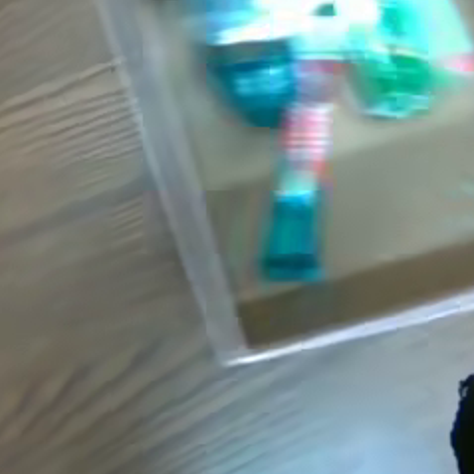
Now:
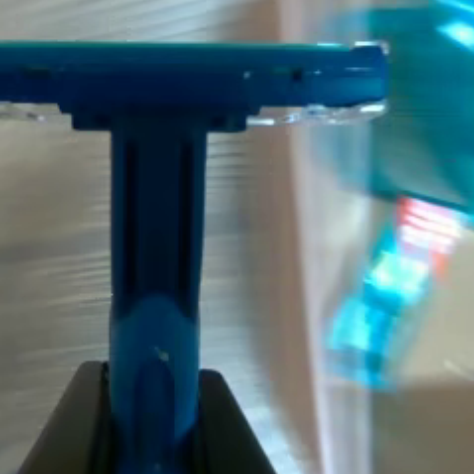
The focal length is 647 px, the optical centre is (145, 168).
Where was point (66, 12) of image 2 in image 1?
[20, 52]
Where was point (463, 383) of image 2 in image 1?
[385, 264]
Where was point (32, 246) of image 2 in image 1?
[32, 223]
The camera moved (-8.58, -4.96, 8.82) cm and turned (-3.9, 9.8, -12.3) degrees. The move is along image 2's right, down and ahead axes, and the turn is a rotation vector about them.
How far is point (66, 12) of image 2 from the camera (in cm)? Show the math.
Match in image 1: (20, 52)
Lens distortion: small
With the camera's turn undone = (20, 52) rotated by (3.9, -9.8, 12.3) degrees = (-67, -38)
Shift in x = -67 - 66 = -133 px
Pixels from centre = -67 - 145 = -212 px
Depth = (focal length * move right - pixels from centre * move ahead) / shift = (647 * (-8.58) - (-212) * 8.82) / (-133) = (-5551.26 - (-1869.84)) / (-133) = -3681.42 / (-133) = 27.7 cm
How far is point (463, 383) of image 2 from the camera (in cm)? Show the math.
Match in image 1: (385, 264)
Lens distortion: small
With the camera's turn undone = (385, 264) rotated by (3.9, -9.8, 12.3) degrees = (245, 251)
Shift in x = 245 - 463 = -218 px
Pixels from centre = 245 - 145 = 100 px
Depth = (focal length * move right - pixels from centre * move ahead) / shift = (647 * (-8.58) - 100 * 8.82) / (-218) = (-5551.26 - 882) / (-218) = -6433.26 / (-218) = 29.5 cm
